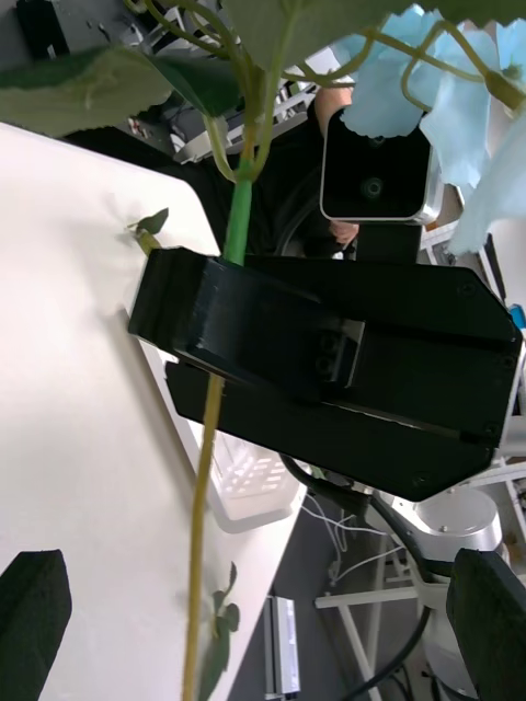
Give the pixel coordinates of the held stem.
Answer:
(236,225)

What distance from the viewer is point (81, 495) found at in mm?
421

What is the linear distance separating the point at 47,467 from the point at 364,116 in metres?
0.391

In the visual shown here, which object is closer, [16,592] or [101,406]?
[16,592]

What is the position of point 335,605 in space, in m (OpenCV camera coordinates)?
(0.439, 1.485, 2.484)

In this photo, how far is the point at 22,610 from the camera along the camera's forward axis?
0.271 ft

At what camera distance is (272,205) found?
1341 mm

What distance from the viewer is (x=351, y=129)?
0.161 m

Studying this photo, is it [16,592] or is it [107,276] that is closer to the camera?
[16,592]

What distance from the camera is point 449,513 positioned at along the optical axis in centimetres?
30.2

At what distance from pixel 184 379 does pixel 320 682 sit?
9.151 ft

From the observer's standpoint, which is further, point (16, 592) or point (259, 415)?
point (259, 415)

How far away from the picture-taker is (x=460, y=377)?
0.385 feet

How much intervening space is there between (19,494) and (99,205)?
404mm

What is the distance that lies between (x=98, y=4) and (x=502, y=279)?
4.641 m

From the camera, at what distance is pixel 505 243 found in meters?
4.872

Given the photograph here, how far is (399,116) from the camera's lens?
0.492ft

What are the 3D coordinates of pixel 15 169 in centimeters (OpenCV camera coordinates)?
(-27.5, -20.5, 47.9)
